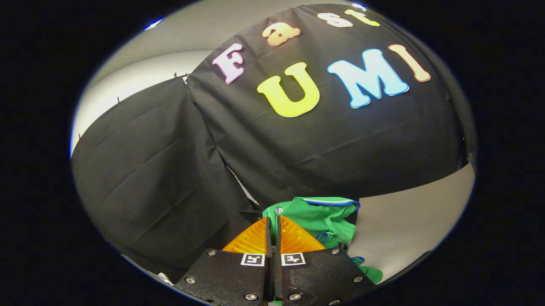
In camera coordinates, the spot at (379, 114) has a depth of 54.3 cm.
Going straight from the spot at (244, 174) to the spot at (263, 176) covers 13.9 cm.
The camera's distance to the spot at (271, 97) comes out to 76.2 cm.
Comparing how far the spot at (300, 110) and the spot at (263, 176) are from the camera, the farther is the spot at (263, 176).
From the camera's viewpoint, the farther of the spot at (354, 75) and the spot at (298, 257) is the spot at (354, 75).
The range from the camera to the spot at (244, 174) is 94.3 cm.
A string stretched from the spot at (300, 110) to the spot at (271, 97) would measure 20.5 cm.
